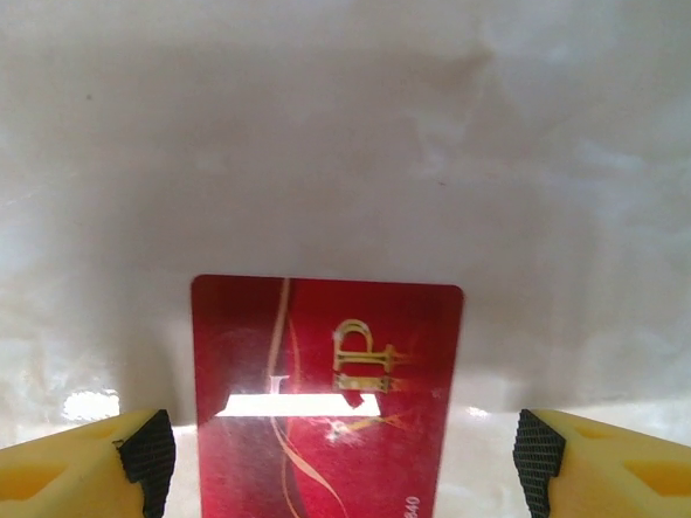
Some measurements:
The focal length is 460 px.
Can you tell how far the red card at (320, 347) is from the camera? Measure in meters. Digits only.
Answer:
0.095
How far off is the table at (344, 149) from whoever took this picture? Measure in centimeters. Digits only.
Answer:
8.4
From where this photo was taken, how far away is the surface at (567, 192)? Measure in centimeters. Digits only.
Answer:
8.8
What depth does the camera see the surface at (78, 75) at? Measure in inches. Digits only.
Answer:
3.1
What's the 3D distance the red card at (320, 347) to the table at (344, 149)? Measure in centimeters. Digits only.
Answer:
4.0
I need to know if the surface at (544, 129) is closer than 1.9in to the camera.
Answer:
No.
